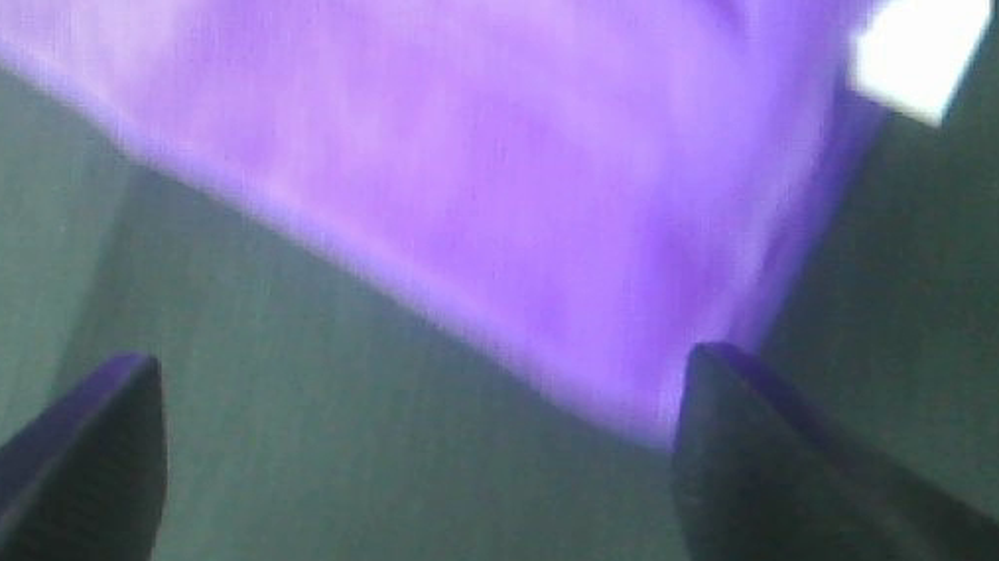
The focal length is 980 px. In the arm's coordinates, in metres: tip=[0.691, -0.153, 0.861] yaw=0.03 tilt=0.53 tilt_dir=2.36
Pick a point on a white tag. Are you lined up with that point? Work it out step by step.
White tag: at (915, 48)
Where the gripper would land: (592, 306)
Gap right in the picture ≈ 0.067 m
Gap up in the picture ≈ 0.058 m
Picture right, in the arm's axes = (cos(yaw), sin(yaw)) = (cos(0.03), sin(0.03)) = (1.000, 0.030)
Picture up, in the arm's axes = (-sin(yaw), cos(yaw)) = (-0.030, 1.000)
Move = gap right * picture right + gap up * picture up = 0.067 * (1.000, 0.030) + 0.058 * (-0.030, 1.000) = (0.065, 0.060) m
Goal = tip + move = (0.691, -0.153) + (0.065, 0.060) = (0.756, -0.093) m
Distance to move = sqrt(0.065^2 + 0.060^2) = 0.088 m
Lined up (within 0.02 m)? 0.088 >= 0.02, so no
